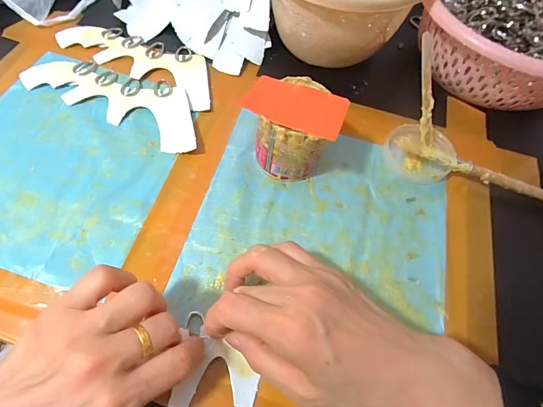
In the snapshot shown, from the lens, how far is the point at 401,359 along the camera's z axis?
189 millimetres

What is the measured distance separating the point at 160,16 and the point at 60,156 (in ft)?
0.75

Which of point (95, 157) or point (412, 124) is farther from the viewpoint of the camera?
point (412, 124)

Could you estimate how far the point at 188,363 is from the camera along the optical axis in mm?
195

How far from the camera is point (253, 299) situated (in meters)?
0.20

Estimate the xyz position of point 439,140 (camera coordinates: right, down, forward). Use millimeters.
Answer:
(168, -65, 350)

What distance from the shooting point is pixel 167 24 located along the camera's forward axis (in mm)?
400

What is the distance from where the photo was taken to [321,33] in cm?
35.3

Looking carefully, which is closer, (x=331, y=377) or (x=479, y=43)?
(x=331, y=377)

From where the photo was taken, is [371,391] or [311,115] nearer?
[371,391]

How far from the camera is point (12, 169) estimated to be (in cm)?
29.2

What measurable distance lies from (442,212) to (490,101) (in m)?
0.15

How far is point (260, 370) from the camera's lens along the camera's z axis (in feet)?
0.68

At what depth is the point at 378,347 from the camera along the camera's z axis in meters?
0.19

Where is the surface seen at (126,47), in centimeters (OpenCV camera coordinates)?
(-18.2, -19.6, 38.8)

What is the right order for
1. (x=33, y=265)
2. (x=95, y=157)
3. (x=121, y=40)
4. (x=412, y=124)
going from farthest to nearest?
(x=121, y=40), (x=412, y=124), (x=95, y=157), (x=33, y=265)

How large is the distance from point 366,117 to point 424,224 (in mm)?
132

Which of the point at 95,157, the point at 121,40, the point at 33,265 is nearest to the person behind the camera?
the point at 33,265

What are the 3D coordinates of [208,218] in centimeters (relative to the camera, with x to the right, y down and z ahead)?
(-5.9, 1.3, 29.4)

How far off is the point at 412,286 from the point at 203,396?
18.9 centimetres

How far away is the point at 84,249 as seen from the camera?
0.27m

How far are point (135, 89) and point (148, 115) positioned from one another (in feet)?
0.14

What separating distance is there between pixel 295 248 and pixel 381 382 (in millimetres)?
95
